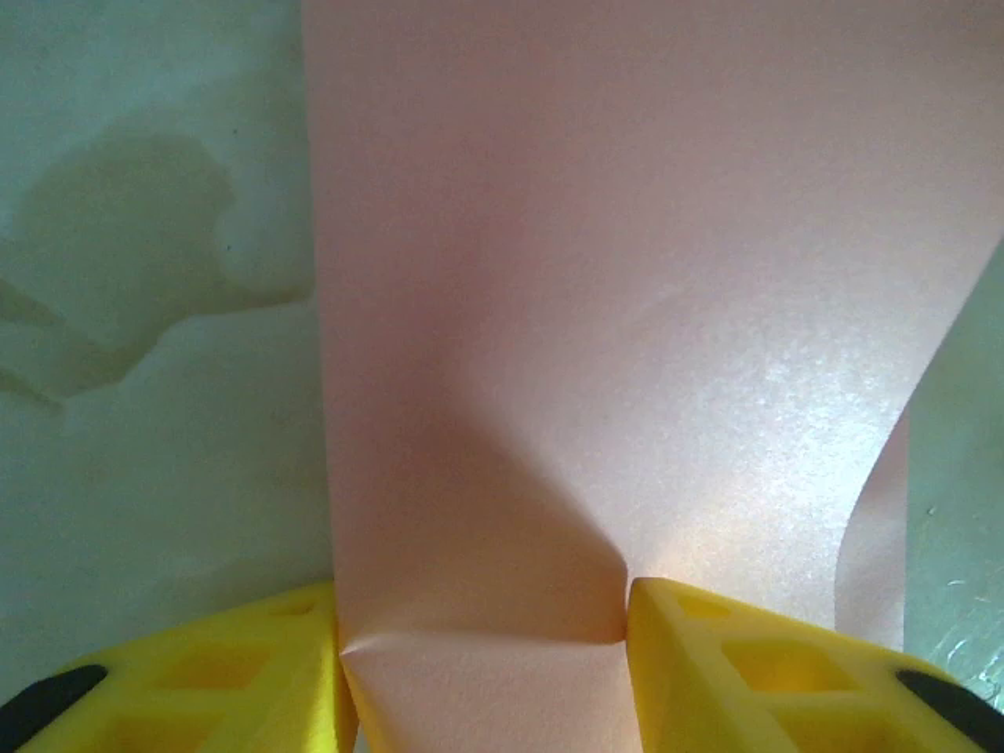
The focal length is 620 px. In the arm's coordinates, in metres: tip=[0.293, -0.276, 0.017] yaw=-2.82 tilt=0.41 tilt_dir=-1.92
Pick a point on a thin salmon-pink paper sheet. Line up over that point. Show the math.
Thin salmon-pink paper sheet: pixel (653, 251)
Spot straight below the gripper: (497, 606)
Gap right in the picture: about 0.023 m
Gap up in the picture: about 0.053 m
Picture right, in the arm's axes = (cos(yaw), sin(yaw)) = (cos(-2.82), sin(-2.82)) = (-0.949, -0.316)
Picture up, in the arm's axes = (-sin(yaw), cos(yaw)) = (0.316, -0.949)
Move = gap right * picture right + gap up * picture up = 0.023 * (-0.949, -0.316) + 0.053 * (0.316, -0.949) = (-0.005, -0.058) m
New position = tip + move = (0.293, -0.276) + (-0.005, -0.058) = (0.288, -0.334) m
Length of the move = sqrt((-0.005)^2 + (-0.058)^2) = 0.058 m
Lined up before moving (within 0.02 m)? 0.058 >= 0.02, so no
